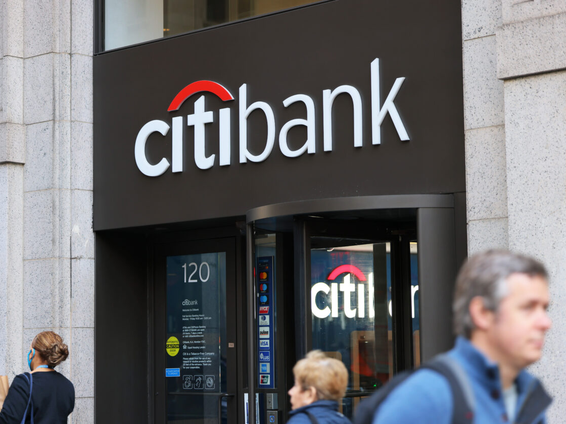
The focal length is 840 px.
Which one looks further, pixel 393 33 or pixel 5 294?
pixel 5 294

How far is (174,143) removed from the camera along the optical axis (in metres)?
7.89

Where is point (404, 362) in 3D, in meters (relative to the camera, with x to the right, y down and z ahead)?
(0.99, 1.23, 6.84)

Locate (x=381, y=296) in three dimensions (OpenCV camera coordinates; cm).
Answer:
(79, 68, 674)

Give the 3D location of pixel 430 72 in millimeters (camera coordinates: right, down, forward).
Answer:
(1129, -1071, 6434)

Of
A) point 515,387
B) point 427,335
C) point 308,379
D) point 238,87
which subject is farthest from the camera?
point 238,87

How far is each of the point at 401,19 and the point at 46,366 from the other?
372 cm

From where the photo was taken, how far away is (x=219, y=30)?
25.5 feet

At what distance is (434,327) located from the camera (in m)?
5.92

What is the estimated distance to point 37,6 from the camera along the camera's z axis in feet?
28.7

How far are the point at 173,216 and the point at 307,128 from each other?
169 centimetres

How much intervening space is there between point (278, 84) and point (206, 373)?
3056mm

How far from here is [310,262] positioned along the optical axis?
643 cm

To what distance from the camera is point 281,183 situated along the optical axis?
23.5 ft

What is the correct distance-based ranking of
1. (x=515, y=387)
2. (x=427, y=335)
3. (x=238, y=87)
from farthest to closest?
1. (x=238, y=87)
2. (x=427, y=335)
3. (x=515, y=387)

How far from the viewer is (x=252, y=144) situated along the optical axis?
291 inches

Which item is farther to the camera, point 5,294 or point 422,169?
point 5,294

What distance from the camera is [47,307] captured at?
26.9 ft

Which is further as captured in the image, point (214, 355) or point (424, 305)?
point (214, 355)

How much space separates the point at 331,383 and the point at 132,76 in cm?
549

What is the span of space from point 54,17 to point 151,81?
1.39 metres

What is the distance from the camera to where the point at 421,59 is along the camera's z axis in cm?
649

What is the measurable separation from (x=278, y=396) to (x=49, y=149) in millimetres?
3490
